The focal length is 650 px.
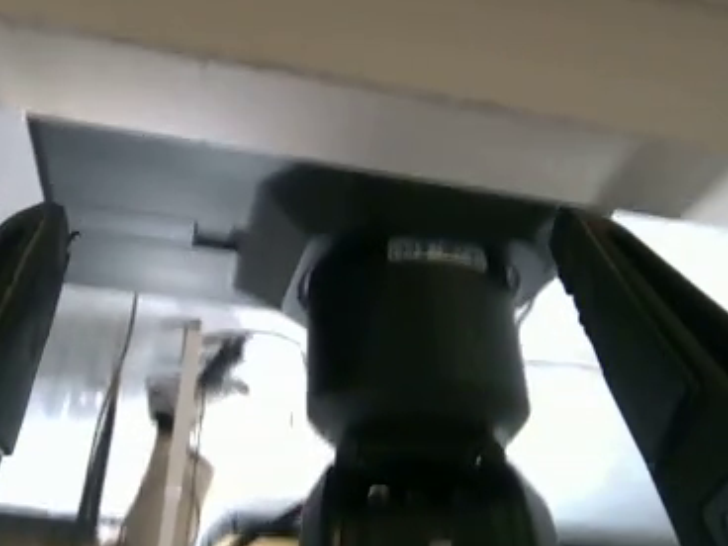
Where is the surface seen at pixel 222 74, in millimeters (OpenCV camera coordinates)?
(-20, -28, 87)

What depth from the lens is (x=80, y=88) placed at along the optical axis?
0.09 meters

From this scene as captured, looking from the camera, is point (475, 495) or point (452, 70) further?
point (475, 495)

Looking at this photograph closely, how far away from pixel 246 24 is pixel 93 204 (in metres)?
0.19

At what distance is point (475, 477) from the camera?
0.23m

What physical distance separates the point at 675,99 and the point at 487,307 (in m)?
0.15

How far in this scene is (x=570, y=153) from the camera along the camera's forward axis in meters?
0.10

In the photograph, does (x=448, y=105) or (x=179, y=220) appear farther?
(x=179, y=220)

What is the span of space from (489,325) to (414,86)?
0.17m

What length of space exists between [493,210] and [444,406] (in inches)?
2.88

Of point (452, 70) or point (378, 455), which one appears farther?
point (378, 455)

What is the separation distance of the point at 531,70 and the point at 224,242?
0.20 metres

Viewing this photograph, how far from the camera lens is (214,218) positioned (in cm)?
26.3

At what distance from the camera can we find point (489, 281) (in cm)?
25.9

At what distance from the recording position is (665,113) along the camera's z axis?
4.12 inches

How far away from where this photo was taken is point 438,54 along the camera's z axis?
9.8 centimetres

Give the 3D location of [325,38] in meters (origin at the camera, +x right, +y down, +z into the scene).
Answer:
(-0.006, -0.034, 0.093)

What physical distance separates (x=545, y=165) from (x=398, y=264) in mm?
148

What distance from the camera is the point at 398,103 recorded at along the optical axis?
0.305 feet

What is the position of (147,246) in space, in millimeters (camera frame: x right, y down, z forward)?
(-97, -12, 280)

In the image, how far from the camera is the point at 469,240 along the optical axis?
0.26m
